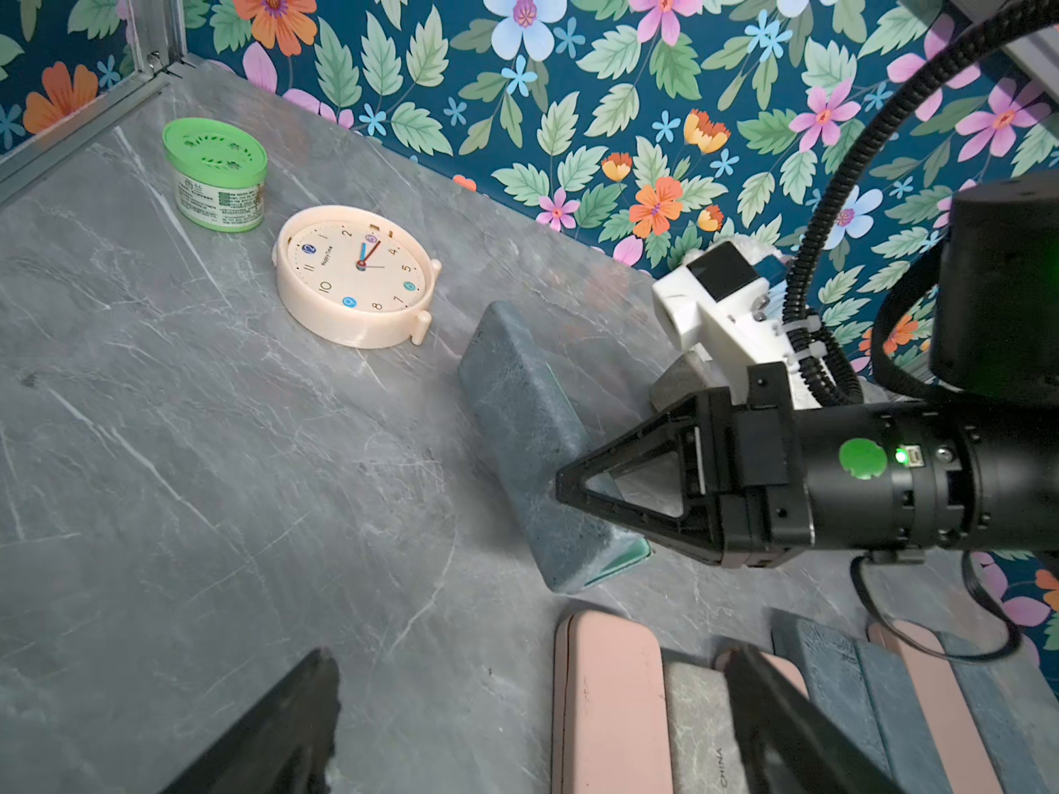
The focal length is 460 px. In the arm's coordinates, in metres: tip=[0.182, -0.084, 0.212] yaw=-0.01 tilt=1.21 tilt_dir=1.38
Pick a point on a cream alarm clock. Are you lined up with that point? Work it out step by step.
Cream alarm clock: pixel (356, 274)
Going straight down, the gripper lands at: (365, 762)
Gap right in the image ≈ -0.087 m
Gap up in the image ≈ 0.306 m
Image right, in the arm's axes = (cos(yaw), sin(yaw)) = (cos(-0.01), sin(-0.01)) = (1.000, -0.010)
Image up, in the arm's axes = (-sin(yaw), cos(yaw)) = (0.010, 1.000)
Move = gap right × image right + gap up × image up = -0.087 × (1.000, -0.010) + 0.306 × (0.010, 1.000) = (-0.084, 0.307) m
New position = tip + move = (0.182, -0.084) + (-0.084, 0.307) = (0.098, 0.223) m
Distance to move = √((-0.084)² + 0.307²) = 0.318 m
Lined up (within 0.02 m)? 0.318 ≥ 0.02, so no
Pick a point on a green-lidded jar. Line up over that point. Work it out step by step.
Green-lidded jar: pixel (216, 154)
Going straight down, the gripper lands at: (365, 762)
Gap right in the image ≈ -0.207 m
Gap up in the image ≈ 0.350 m
Image right, in the arm's axes = (cos(yaw), sin(yaw)) = (cos(-0.01), sin(-0.01)) = (1.000, -0.010)
Image up, in the arm's axes = (-sin(yaw), cos(yaw)) = (0.010, 1.000)
Move = gap right × image right + gap up × image up = -0.207 × (1.000, -0.010) + 0.350 × (0.010, 1.000) = (-0.203, 0.352) m
New position = tip + move = (0.182, -0.084) + (-0.203, 0.352) = (-0.021, 0.268) m
Distance to move = √((-0.203)² + 0.352²) = 0.406 m
Lined up already (within 0.02 m)? 0.406 ≥ 0.02, so no
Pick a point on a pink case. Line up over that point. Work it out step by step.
Pink case: pixel (611, 778)
Going straight down, the gripper lands at: (365, 762)
Gap right in the image ≈ 0.130 m
Gap up in the image ≈ -0.005 m
Image right, in the arm's axes = (cos(yaw), sin(yaw)) = (cos(-0.01), sin(-0.01)) = (1.000, -0.010)
Image up, in the arm's axes = (-sin(yaw), cos(yaw)) = (0.010, 1.000)
Move = gap right × image right + gap up × image up = 0.130 × (1.000, -0.010) + (-0.005) × (0.010, 1.000) = (0.130, -0.006) m
New position = tip + move = (0.182, -0.084) + (0.130, -0.006) = (0.312, -0.090) m
Distance to move = √(0.130² + (-0.006)²) = 0.130 m
Lined up already (within 0.02 m)? 0.130 ≥ 0.02, so no
